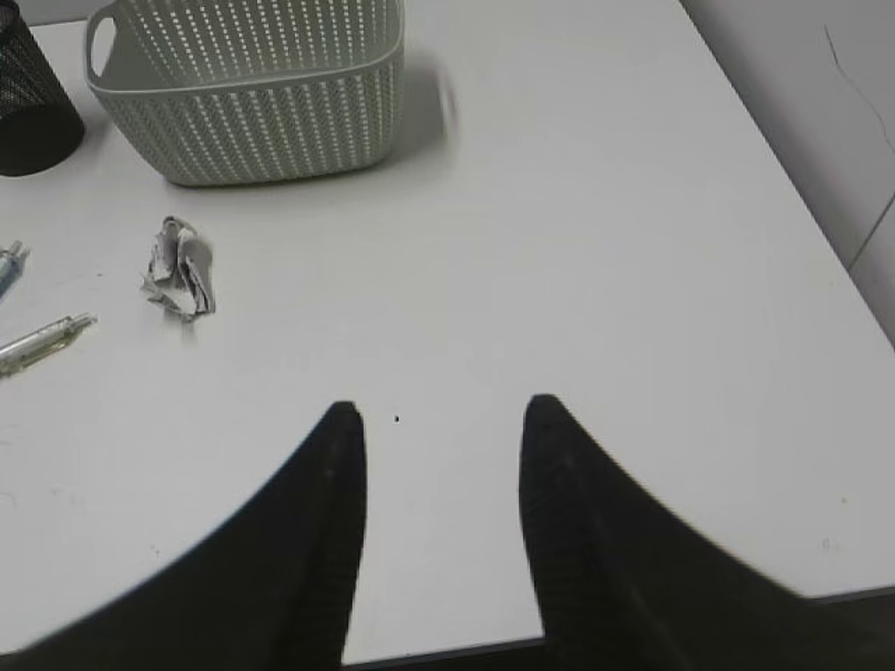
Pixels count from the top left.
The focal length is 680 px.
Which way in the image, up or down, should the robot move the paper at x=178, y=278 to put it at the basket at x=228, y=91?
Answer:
Up.
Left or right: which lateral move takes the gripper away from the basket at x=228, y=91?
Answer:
Right.
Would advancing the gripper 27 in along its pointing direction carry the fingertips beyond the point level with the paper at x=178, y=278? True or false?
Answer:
True.
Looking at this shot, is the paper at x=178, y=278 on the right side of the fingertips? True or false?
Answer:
False.
